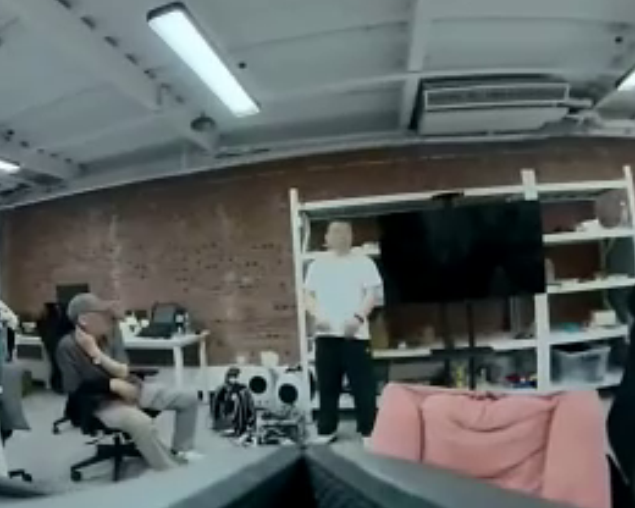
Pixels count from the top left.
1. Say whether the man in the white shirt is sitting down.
No, he's standing.
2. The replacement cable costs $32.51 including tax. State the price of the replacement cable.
The replacement cable costs $32.51.
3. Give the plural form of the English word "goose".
Geese
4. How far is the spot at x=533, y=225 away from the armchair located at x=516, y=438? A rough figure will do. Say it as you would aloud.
Two hundred six centimetres
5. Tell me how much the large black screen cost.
Can't tell from the photo.
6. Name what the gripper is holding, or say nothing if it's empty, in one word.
Nothing
